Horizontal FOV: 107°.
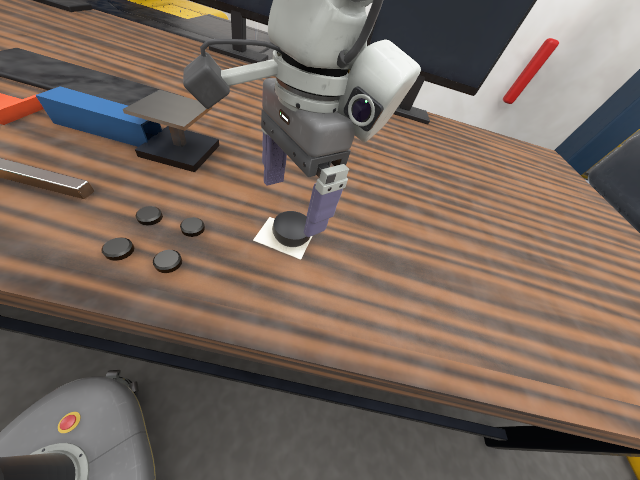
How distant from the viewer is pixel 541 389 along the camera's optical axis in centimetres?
38.4

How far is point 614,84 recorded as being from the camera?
2849mm

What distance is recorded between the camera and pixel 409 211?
621 millimetres

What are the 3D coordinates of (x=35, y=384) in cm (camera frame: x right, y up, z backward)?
(-106.0, -53.8, -87.8)

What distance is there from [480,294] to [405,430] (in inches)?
35.58

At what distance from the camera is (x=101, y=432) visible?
0.659 metres

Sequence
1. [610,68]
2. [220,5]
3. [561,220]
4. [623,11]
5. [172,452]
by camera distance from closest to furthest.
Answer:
1. [561,220]
2. [172,452]
3. [220,5]
4. [623,11]
5. [610,68]

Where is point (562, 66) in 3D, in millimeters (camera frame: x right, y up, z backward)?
(2885, 2064, -2802)

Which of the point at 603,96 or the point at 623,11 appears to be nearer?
the point at 623,11

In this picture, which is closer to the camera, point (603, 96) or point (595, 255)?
point (595, 255)

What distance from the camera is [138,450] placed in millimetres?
655

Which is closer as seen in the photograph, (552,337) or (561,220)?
(552,337)

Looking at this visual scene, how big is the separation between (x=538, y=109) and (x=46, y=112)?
15.217ft

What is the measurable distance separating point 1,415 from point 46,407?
37.9 centimetres

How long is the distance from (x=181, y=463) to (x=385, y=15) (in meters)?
1.746

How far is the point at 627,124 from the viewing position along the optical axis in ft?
6.665

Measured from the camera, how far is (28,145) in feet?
1.592

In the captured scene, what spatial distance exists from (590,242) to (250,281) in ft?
3.272

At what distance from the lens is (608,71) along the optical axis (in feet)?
9.095

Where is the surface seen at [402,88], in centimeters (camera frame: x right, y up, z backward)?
(6.5, 11.9, -18.5)

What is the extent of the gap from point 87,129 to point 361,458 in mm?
1388

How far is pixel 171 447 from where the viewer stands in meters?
0.850

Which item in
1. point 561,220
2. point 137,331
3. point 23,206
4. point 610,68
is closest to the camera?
point 137,331
